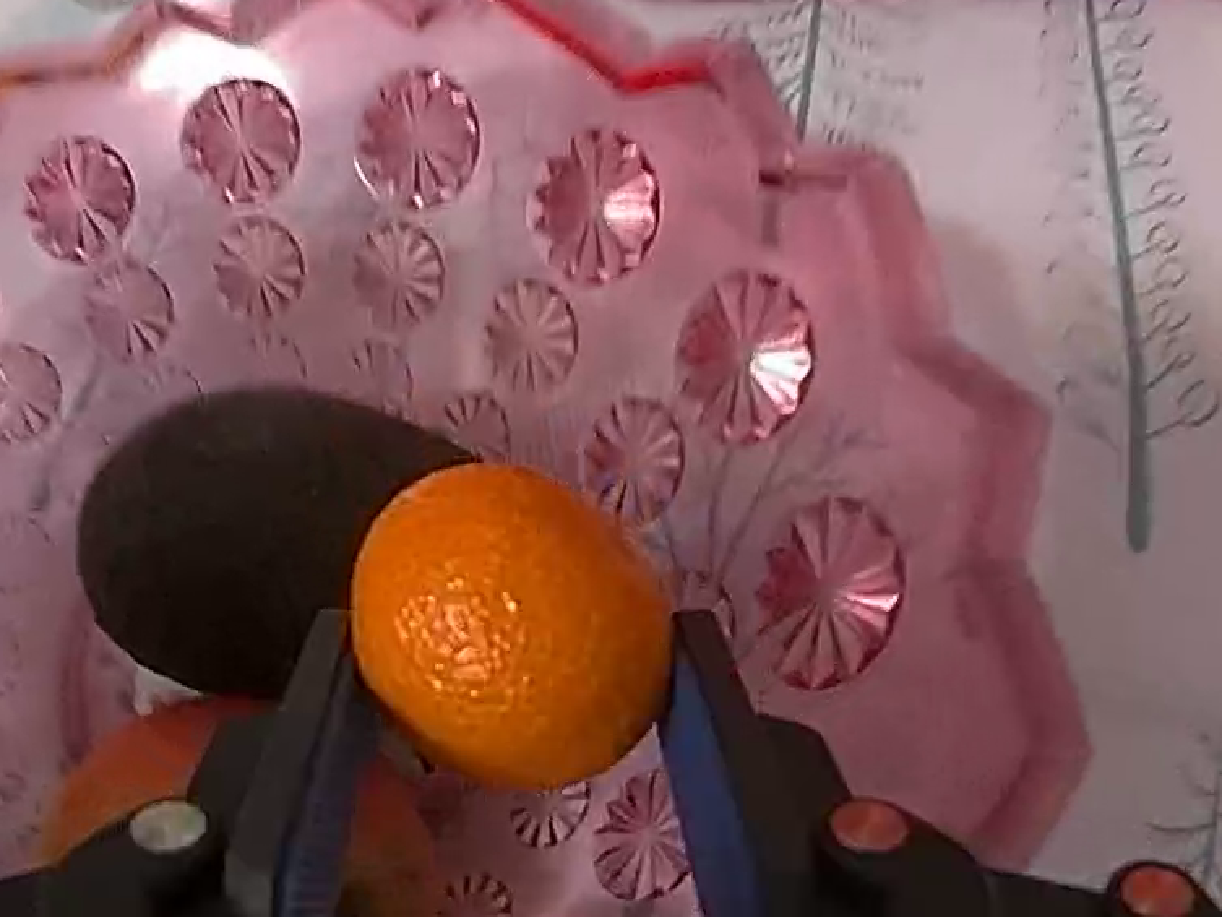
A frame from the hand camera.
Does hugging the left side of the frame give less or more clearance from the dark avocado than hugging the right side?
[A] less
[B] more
A

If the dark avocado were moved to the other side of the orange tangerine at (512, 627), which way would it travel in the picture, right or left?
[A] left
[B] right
B

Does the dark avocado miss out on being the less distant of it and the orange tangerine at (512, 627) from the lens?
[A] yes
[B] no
A

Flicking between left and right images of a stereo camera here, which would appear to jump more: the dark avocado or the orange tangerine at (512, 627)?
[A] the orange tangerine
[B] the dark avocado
A

